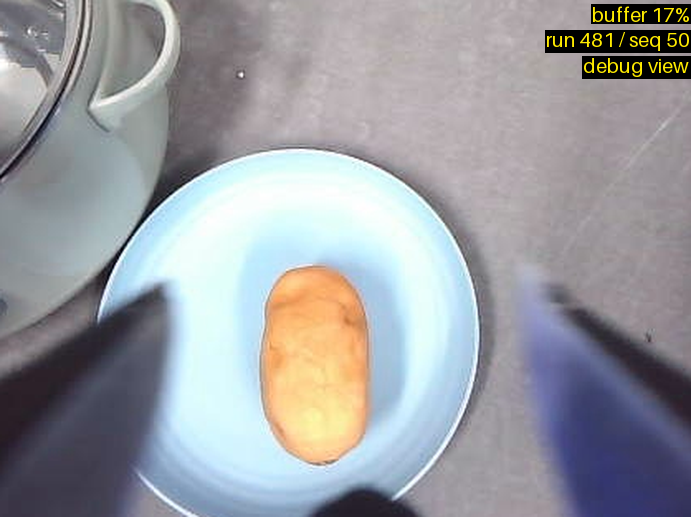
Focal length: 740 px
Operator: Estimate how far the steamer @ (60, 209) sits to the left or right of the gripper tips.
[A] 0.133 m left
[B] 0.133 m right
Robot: A
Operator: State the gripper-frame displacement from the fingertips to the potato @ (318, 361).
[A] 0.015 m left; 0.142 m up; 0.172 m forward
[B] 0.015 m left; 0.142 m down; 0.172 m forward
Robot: B
